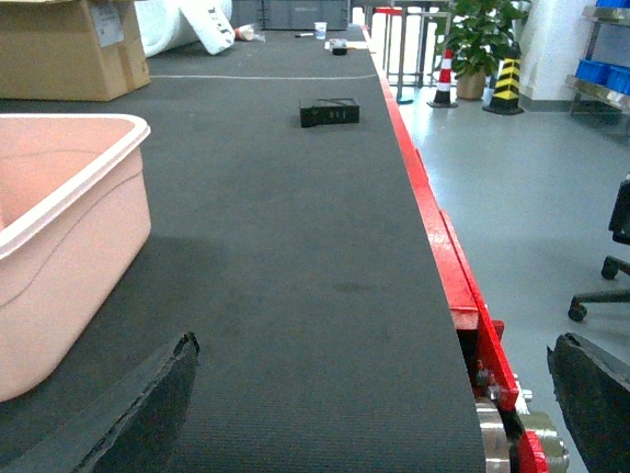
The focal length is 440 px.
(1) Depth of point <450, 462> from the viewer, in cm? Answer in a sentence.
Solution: I'd estimate 31.2 cm.
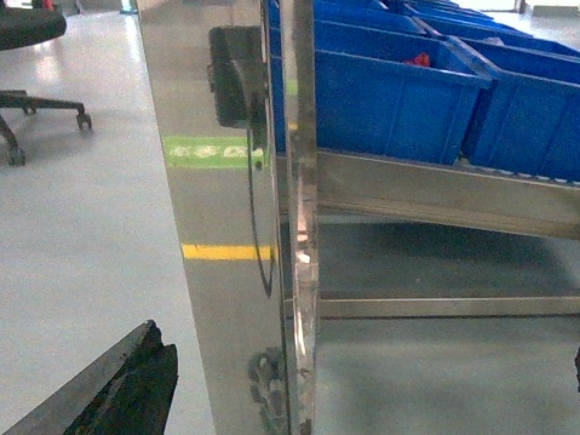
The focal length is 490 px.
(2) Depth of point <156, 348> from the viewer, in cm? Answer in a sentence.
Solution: I'd estimate 9.5 cm.
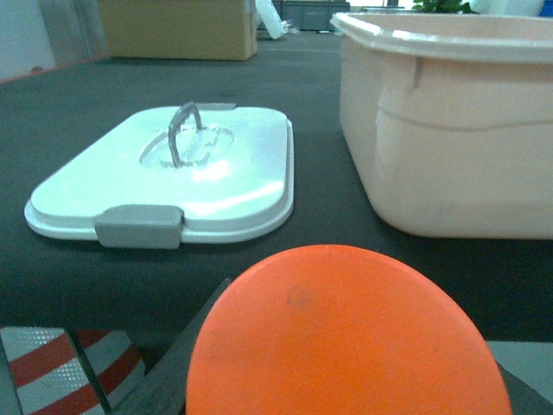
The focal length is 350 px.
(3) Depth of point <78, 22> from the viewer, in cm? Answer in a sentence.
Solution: I'd estimate 113.7 cm.
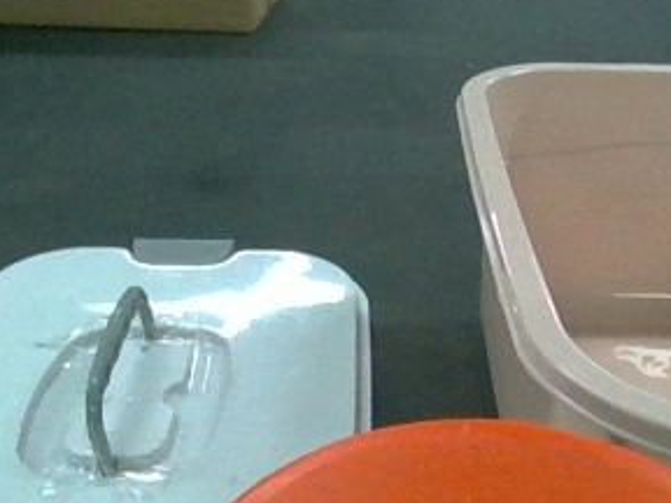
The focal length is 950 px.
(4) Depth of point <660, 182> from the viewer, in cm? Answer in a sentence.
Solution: I'd estimate 52.5 cm.
